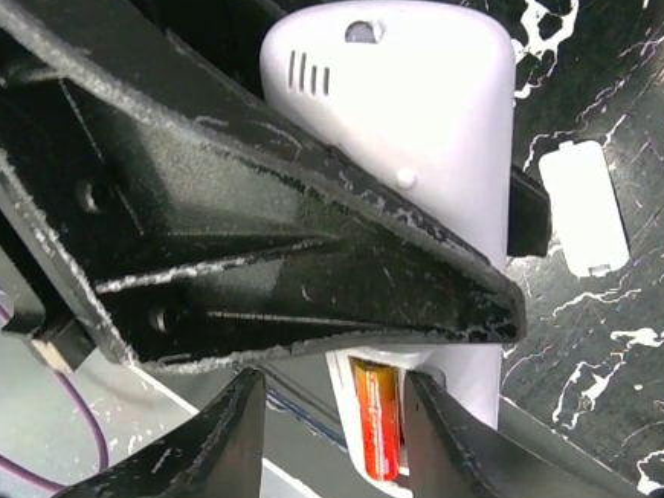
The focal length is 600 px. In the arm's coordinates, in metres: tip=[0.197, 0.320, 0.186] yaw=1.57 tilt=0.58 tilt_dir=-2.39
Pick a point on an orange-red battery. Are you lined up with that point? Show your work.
Orange-red battery: pixel (377, 381)
Where the gripper would land: (339, 382)
Offset right in the image ≈ 0.011 m
Offset up in the image ≈ 0.004 m
Image right, in the arm's axes = (cos(yaw), sin(yaw)) = (cos(1.57), sin(1.57)) = (0.001, 1.000)
Image up, in the arm's axes = (-sin(yaw), cos(yaw)) = (-1.000, 0.001)
Move = offset right × image right + offset up × image up = 0.011 × (0.001, 1.000) + 0.004 × (-1.000, 0.001) = (-0.004, 0.011) m
Target = tip + move = (0.197, 0.320) + (-0.004, 0.011) = (0.193, 0.331) m
Distance to move = √((-0.004)² + 0.011²) = 0.012 m
Lined up (within 0.02 m)? 0.012 < 0.02, so yes
